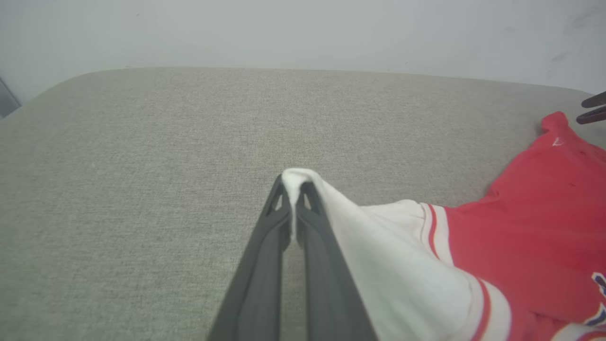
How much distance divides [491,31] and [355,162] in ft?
2.009

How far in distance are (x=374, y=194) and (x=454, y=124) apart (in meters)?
0.170

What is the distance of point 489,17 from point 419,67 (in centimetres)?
18.3

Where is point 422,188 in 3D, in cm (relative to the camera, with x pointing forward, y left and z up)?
(20.4, -10.8, -2.3)

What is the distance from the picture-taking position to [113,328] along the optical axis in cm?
12.5

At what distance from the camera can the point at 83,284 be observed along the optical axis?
0.138 m

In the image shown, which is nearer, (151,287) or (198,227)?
(151,287)

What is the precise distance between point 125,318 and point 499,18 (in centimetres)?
82.0

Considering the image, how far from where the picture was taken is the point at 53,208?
171 millimetres

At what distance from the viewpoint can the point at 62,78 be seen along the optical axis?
555 millimetres

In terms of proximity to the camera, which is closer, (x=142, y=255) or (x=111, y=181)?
(x=142, y=255)

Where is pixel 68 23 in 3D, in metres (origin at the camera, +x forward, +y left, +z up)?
(0.476, 0.515, 0.307)

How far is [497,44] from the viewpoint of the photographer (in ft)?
1.841

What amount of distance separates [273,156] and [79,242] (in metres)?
0.158

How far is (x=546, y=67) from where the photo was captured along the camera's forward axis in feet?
1.986

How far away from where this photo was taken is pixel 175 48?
0.528 metres

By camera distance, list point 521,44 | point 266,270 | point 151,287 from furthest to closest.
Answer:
point 521,44, point 151,287, point 266,270

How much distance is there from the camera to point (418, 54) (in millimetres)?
570

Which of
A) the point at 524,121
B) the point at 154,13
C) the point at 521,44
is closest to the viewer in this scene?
the point at 524,121

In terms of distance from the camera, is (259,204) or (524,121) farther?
(524,121)

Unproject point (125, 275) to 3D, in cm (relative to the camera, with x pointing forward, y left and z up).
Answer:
(14.3, 11.3, -7.3)

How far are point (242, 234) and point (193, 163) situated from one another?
0.287 ft

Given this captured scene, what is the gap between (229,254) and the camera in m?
0.156
